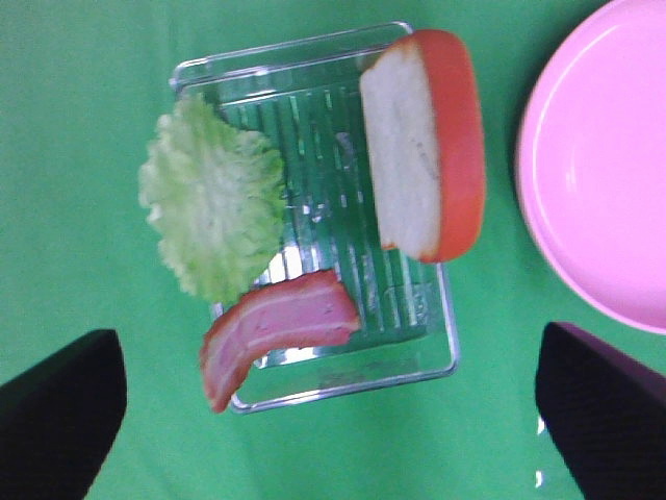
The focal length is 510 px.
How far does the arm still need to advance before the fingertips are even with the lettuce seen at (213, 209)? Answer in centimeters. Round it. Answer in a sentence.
Depth-wise, along the approach, the lettuce seen at (213, 209) lies in front of the fingers by 18cm.

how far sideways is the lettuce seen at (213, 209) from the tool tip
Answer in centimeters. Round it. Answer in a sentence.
Seen from the wrist camera, the lettuce seen at (213, 209) is offset from the fingertips by 7cm left.

